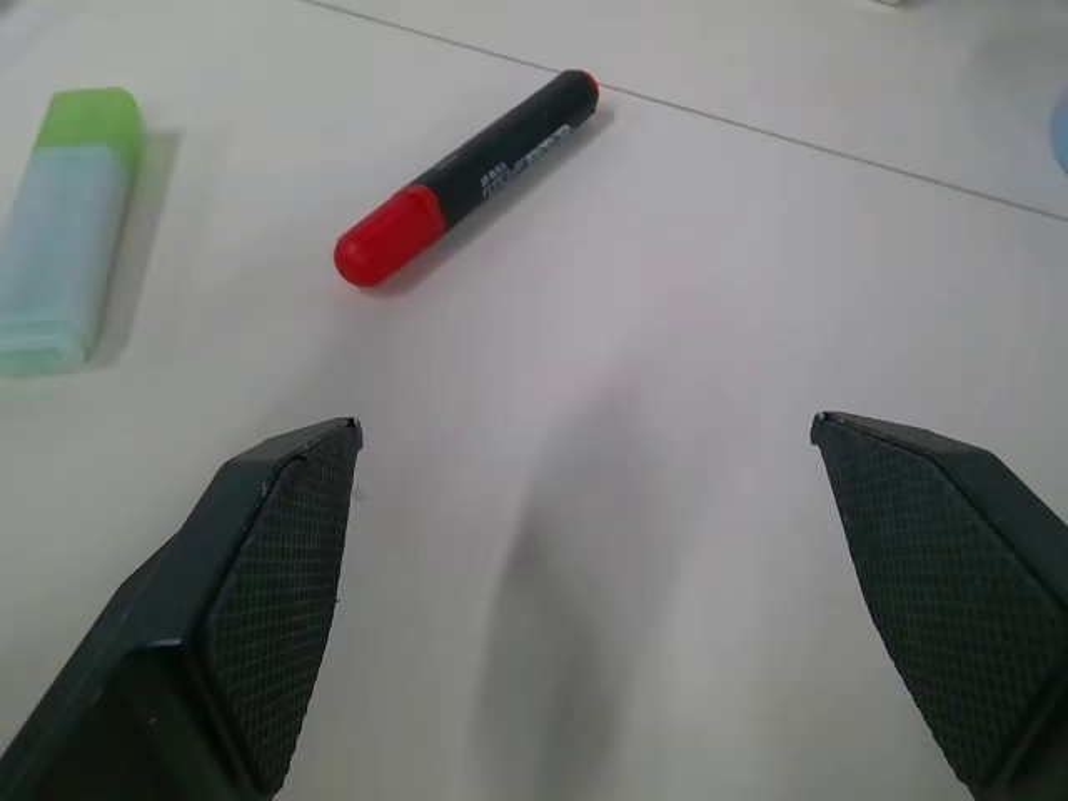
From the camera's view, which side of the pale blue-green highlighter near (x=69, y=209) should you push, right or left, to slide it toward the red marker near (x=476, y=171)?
left
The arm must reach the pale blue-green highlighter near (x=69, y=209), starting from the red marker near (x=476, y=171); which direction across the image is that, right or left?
left
